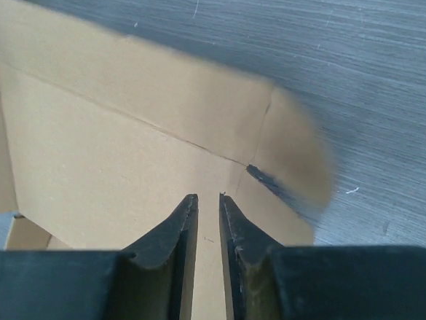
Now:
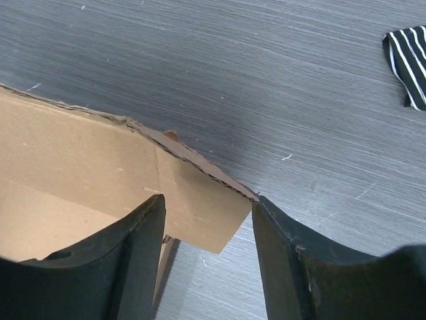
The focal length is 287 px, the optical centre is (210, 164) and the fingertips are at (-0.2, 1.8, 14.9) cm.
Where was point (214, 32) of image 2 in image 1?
[270, 45]
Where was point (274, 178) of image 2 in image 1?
[336, 215]
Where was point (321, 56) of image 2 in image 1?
[402, 69]
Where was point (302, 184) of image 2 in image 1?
[371, 225]
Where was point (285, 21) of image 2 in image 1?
[355, 29]
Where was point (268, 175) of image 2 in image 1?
[328, 210]
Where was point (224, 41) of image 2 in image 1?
[281, 55]
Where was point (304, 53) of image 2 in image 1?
[378, 66]
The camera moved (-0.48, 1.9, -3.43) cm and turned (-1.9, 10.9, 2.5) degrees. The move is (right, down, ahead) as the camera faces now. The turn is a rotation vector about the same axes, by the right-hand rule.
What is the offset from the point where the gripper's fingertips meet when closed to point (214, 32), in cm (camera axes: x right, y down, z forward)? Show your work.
In image 1: (270, 45)
Lens distortion: small
With the camera's turn undone = (270, 45) rotated by (1.9, -10.9, -2.5) degrees = (210, 35)
Disparity in x = 210 - 214 = -4 px, too small to triangulate
Estimated depth: about 33.4 cm
Right of the camera = (x - centre x) * depth / focal length = (214 - 210) * 33.4 / 287 = 0.5 cm
Down from the camera = (y - centre y) * depth / focal length = (32 - 164) * 33.4 / 287 = -15.4 cm
From the fingertips = (right, down, depth) - fingertips = (0.5, -15.4, 33.4) - (-0.2, 1.8, 14.9) = (0.7, -17.2, 18.5) cm
Would the fingertips close on that exact spot? no
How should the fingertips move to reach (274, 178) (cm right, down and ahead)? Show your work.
In image 1: (336, 215)
Lens distortion: small
With the camera's turn undone = (336, 215) rotated by (1.9, -10.9, -2.5) degrees = (277, 198)
Disparity in y = 198 - 178 = 20 px
Pixels from centre = 198 - 164 = 34 px
Depth = (focal length * move down - pixels from centre * move ahead) / disparity = (287 * 1.9 - 34 * (-3.43)) / 20 = (545.3 - (-116.62)) / 20 = 661.92 / 20 = 33.1 cm
Right of the camera = (x - centre x) * depth / focal length = (274 - 210) * 33.1 / 287 = 7.4 cm
Down from the camera = (y - centre y) * depth / focal length = (178 - 164) * 33.1 / 287 = 1.6 cm
From the fingertips = (right, down, depth) - fingertips = (7.4, 1.6, 33.1) - (-0.2, 1.8, 14.9) = (7.6, -0.2, 18.2) cm
Would the fingertips close on that exact spot? no
